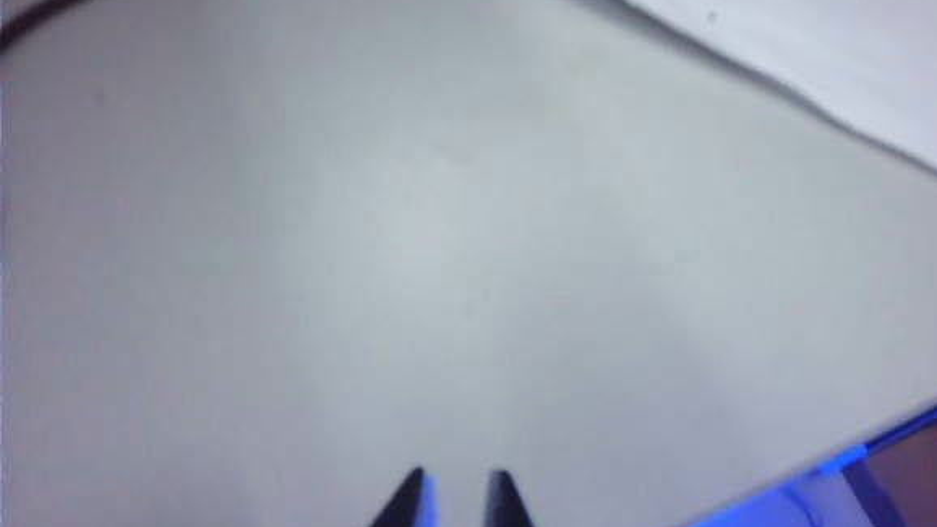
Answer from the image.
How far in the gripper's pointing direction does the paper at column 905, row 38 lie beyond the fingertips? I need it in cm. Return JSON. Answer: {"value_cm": 28.0}
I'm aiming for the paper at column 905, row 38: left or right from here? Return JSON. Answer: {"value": "right"}
